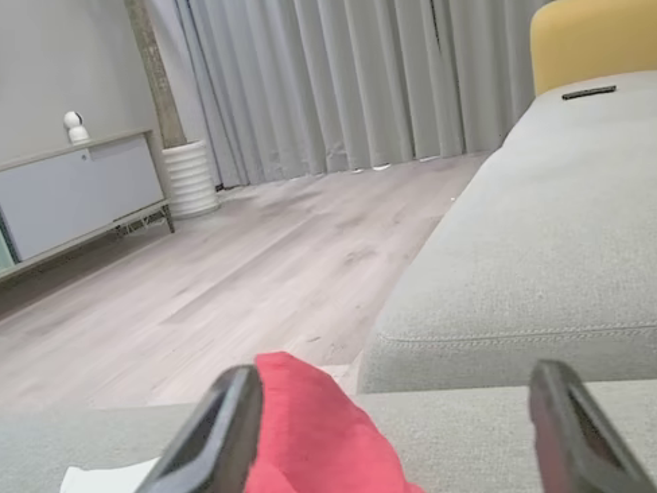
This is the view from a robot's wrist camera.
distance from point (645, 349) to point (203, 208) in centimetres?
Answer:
around 326 centimetres
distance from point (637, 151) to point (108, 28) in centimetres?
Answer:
around 316 centimetres
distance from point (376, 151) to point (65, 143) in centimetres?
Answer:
around 168 centimetres
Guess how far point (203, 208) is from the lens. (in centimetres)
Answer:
around 367 centimetres
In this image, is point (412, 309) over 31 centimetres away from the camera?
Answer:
yes
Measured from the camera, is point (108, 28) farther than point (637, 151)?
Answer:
yes
